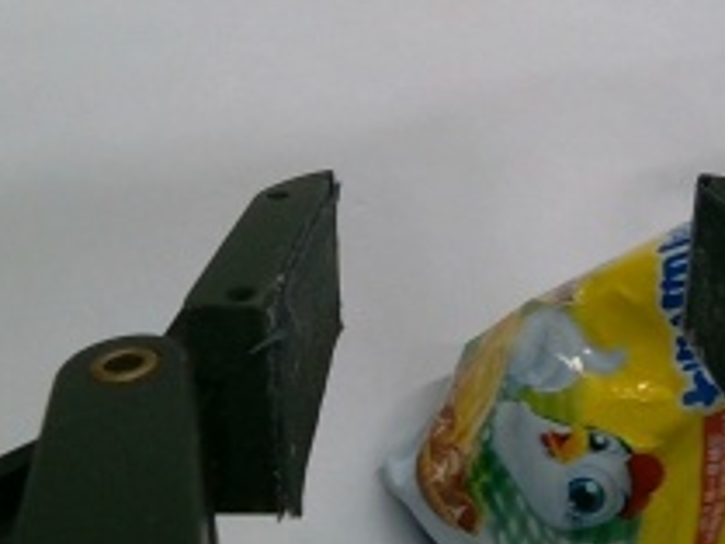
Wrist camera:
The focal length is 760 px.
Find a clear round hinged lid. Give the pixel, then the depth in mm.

I'd need a view that shows the clear round hinged lid, and this one doesn't.

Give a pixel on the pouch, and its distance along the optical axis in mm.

x=608, y=459, 194 mm

